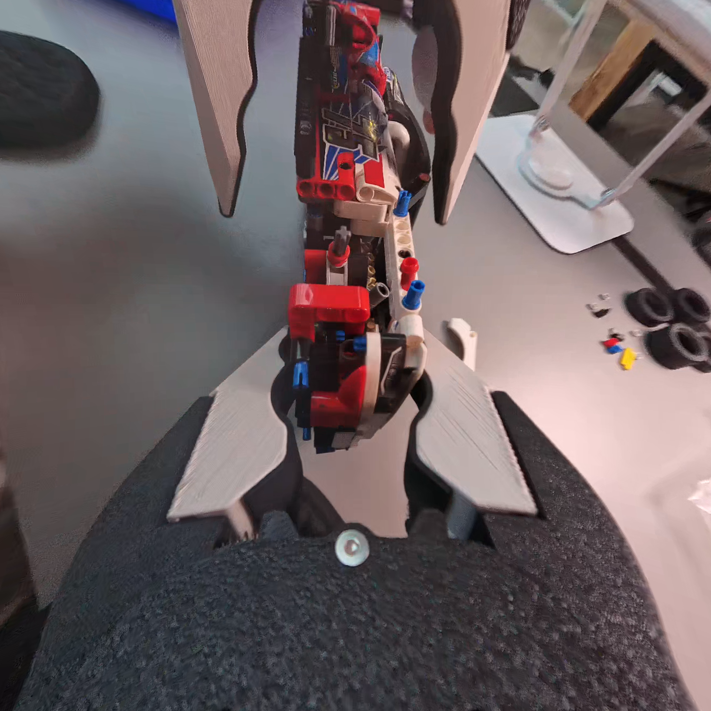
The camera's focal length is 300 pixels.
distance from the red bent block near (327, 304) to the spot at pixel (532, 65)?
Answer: about 325.0 cm
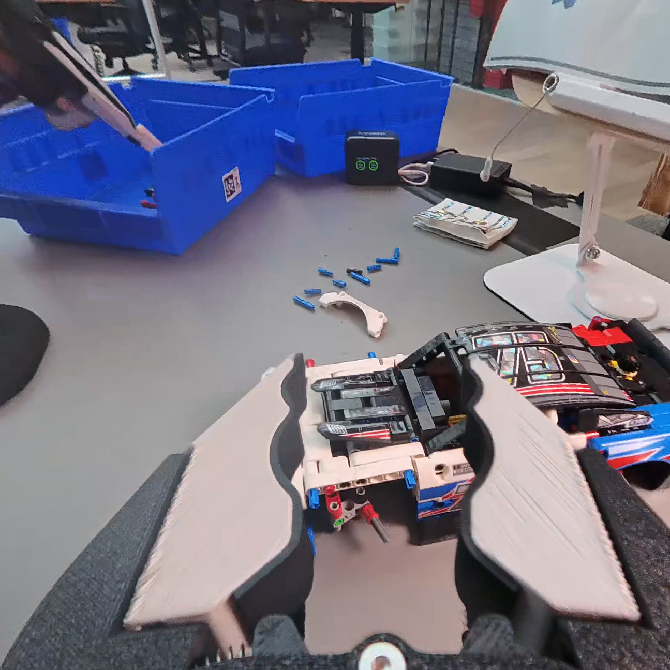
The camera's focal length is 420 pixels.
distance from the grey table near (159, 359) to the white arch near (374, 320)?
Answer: about 17.6 cm
